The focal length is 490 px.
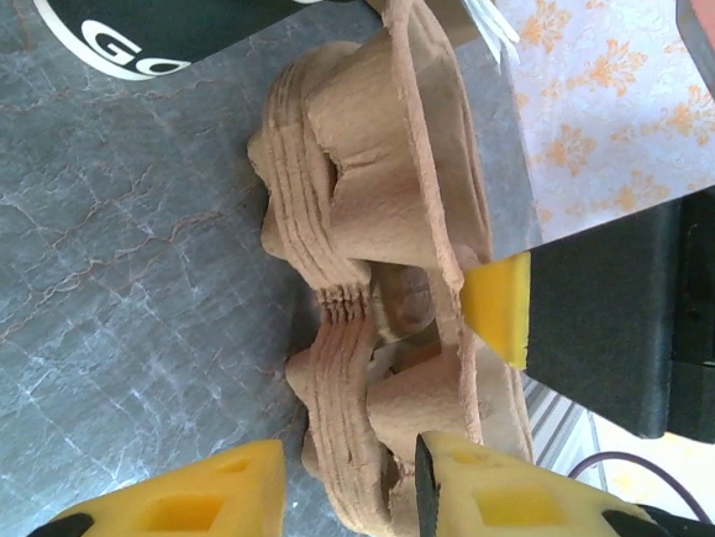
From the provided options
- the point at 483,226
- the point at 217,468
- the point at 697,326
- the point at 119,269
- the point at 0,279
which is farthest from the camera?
the point at 483,226

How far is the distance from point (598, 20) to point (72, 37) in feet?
1.76

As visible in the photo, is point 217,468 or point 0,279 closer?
point 217,468

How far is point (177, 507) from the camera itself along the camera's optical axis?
0.07 metres

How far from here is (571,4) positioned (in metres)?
0.54

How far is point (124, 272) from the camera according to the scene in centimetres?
18.3

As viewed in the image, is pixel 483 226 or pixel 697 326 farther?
pixel 483 226

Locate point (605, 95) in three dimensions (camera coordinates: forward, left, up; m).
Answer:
(0.537, -0.272, 0.189)

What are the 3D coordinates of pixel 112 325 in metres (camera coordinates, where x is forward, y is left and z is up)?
(0.178, 0.091, -0.021)

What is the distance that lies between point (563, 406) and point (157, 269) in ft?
1.61

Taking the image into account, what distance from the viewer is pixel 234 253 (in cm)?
22.4

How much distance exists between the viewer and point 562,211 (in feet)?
1.94

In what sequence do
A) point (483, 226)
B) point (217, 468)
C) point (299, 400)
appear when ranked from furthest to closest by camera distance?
point (299, 400), point (483, 226), point (217, 468)

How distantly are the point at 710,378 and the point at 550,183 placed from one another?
1.692ft

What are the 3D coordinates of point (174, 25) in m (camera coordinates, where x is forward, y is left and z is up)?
(0.154, 0.058, 0.077)

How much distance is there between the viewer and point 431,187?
0.446 feet

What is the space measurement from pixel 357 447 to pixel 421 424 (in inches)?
1.43

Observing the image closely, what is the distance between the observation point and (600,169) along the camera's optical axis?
0.56 metres

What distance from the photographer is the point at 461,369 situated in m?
0.15

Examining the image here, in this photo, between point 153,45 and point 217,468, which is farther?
point 153,45

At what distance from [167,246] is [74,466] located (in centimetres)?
8.7

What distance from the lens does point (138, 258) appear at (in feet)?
0.62

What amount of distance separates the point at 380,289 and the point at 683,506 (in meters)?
0.59
